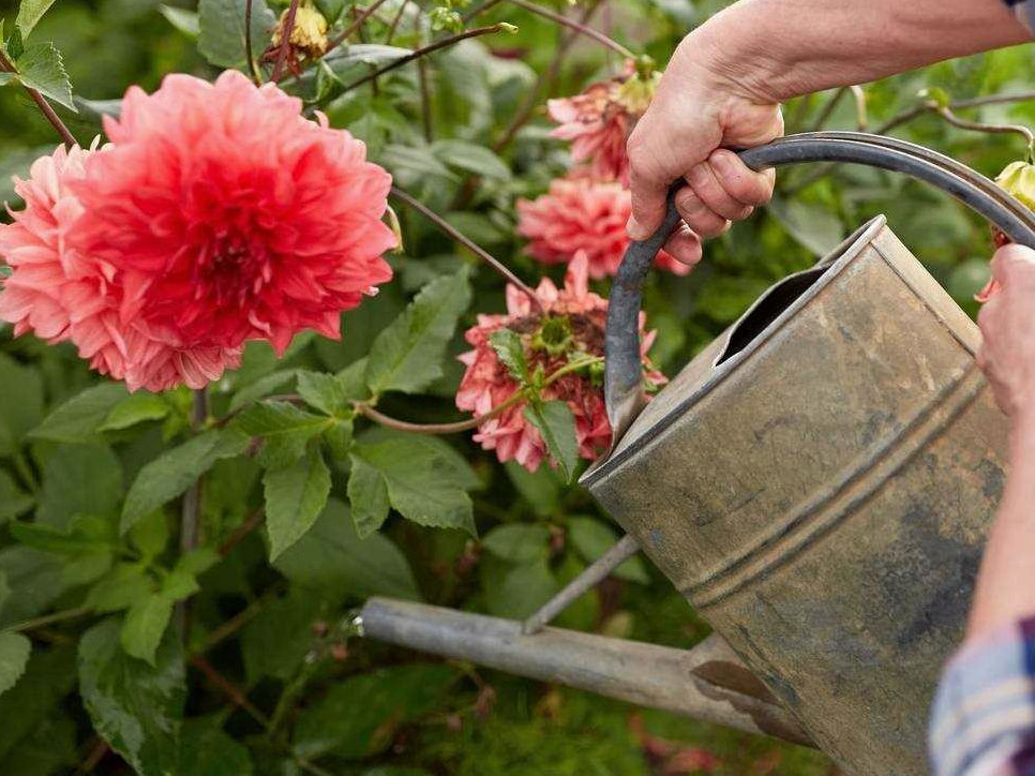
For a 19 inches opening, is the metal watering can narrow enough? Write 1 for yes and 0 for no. 1
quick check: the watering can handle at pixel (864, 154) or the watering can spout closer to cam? The watering can handle
